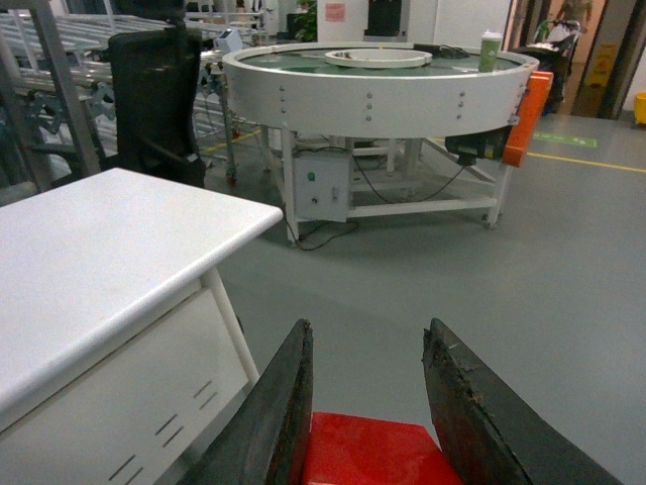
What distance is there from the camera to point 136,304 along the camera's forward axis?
52.1 centimetres

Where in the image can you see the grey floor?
(485,293)

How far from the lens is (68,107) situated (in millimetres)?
1138

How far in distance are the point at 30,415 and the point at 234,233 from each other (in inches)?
14.76

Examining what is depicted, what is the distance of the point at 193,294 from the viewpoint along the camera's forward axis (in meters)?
0.797

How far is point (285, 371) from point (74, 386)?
0.661 metres

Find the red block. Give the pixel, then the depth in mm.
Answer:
[368, 455], 76 mm

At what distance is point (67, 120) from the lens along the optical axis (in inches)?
45.80

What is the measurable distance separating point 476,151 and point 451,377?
82.97 inches

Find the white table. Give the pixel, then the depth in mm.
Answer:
(92, 253), 633 mm

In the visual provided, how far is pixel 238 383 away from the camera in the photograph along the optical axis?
912 millimetres

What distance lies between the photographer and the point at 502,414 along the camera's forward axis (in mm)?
68

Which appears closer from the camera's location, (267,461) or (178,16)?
(267,461)

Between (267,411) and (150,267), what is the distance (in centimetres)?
58.1

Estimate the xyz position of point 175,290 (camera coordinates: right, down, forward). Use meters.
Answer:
(-0.215, 0.053, 0.569)

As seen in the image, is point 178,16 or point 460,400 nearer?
point 460,400

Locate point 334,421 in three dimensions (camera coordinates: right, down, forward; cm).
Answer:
(0.1, 3.6, 8.6)

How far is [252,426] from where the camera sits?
0.066m

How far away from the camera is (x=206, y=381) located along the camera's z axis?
2.727 feet
